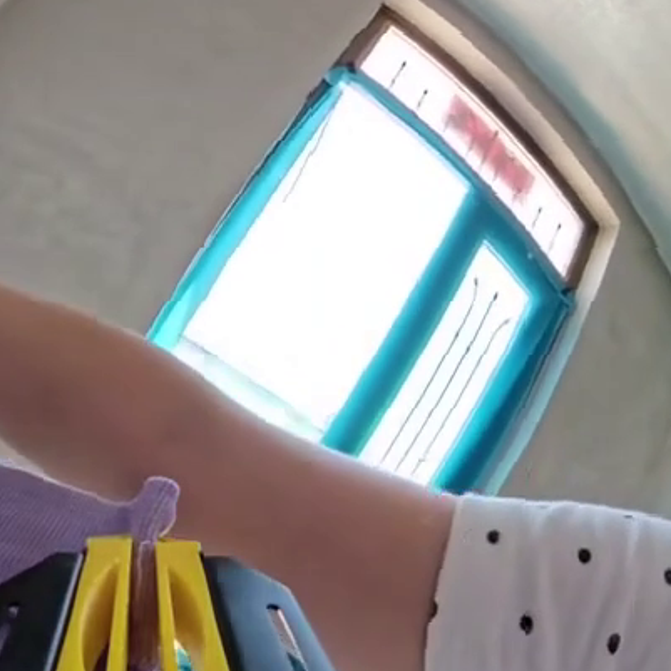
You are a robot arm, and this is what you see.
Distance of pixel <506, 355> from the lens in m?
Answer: Depth: 2.49 meters.
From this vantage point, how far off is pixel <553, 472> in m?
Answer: Somewhere near 2.44 meters.
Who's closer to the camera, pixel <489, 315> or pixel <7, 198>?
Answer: Pixel <7, 198> is in front.
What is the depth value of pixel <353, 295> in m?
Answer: Roughly 2.13 meters from the viewpoint.
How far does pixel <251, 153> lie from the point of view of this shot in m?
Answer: It's roughly 1.81 meters from the lens.
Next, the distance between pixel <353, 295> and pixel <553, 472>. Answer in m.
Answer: roughly 1.40 meters
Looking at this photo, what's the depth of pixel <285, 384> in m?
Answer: The depth is 2.00 meters.
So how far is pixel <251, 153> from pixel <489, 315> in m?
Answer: Estimated: 1.33 meters.
